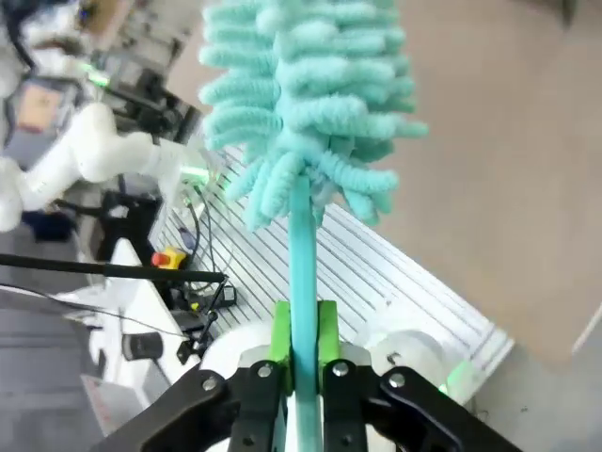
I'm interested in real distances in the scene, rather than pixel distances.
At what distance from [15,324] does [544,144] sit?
13.717 feet

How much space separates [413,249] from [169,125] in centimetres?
235.4

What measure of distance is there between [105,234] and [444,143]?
7.547 feet

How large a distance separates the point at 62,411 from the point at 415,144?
3.555m

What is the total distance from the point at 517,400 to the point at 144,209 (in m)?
2.460

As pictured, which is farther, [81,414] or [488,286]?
[81,414]

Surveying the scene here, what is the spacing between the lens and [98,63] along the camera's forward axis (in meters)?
1.901

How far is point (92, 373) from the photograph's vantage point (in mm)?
2877

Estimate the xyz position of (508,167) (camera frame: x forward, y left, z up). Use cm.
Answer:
(38.6, -27.3, 8.7)

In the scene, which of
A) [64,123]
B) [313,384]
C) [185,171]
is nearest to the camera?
[313,384]

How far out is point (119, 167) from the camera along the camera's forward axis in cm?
76.1

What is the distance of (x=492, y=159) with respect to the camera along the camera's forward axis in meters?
0.401

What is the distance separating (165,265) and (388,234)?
0.729 m

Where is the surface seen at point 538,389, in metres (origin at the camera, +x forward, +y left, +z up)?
(0.902, -0.837, -0.551)

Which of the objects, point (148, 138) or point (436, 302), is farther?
point (148, 138)

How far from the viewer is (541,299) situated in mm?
345

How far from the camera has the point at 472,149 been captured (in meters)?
0.418

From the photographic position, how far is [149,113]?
2299 millimetres

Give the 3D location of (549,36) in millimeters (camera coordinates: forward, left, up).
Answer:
(342, -366, 290)

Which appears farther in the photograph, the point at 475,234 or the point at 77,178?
the point at 77,178

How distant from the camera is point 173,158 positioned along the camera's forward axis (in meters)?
0.899

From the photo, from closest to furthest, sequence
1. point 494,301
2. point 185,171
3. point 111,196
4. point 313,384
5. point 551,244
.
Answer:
point 313,384
point 551,244
point 494,301
point 185,171
point 111,196

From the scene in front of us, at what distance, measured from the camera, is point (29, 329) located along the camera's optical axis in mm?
2702
